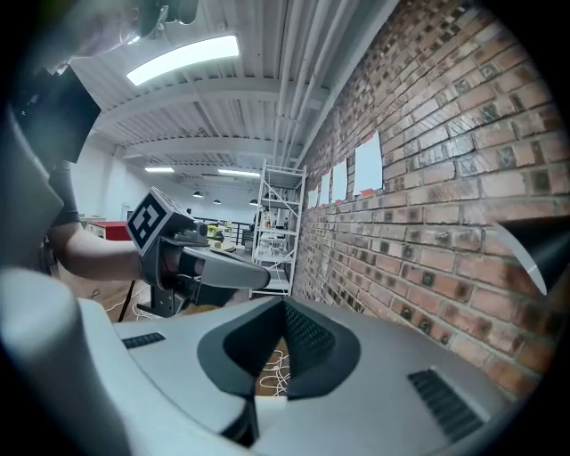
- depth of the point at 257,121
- Roughly 211.3 centimeters.
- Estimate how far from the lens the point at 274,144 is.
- 225.3 centimeters, roughly.
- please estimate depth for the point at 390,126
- 40.3 centimeters from the camera.
